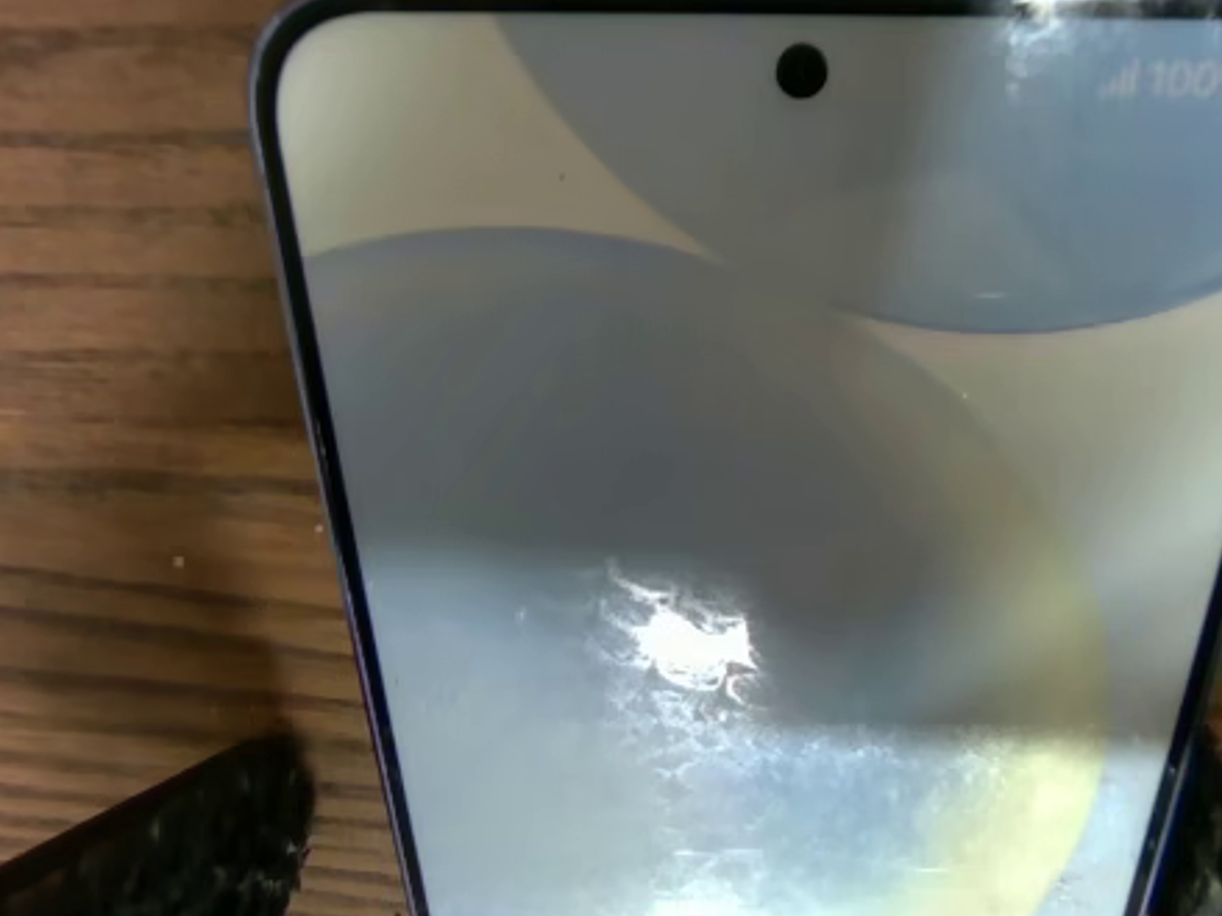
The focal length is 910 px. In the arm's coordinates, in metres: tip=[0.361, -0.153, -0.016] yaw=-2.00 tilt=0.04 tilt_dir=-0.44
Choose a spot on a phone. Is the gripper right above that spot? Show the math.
Phone: at (803, 277)
Where the gripper would land: (730, 790)
Offset right in the picture ≈ 0.005 m
Offset up in the picture ≈ 0.055 m
Picture right, in the arm's axes = (cos(yaw), sin(yaw)) = (cos(-2.00), sin(-2.00)) = (-0.416, -0.909)
Picture up, in the arm's axes = (-sin(yaw), cos(yaw)) = (0.909, -0.416)
Move = offset right × picture right + offset up × picture up = 0.005 × (-0.416, -0.909) + 0.055 × (0.909, -0.416) = (0.048, -0.027) m
Goal = tip + move = (0.361, -0.153) + (0.048, -0.027) = (0.409, -0.180) m
Length of the move = √(0.048² + (-0.027)²) = 0.055 m
Lined up (within 0.02 m)? 0.055 ≥ 0.02, so no
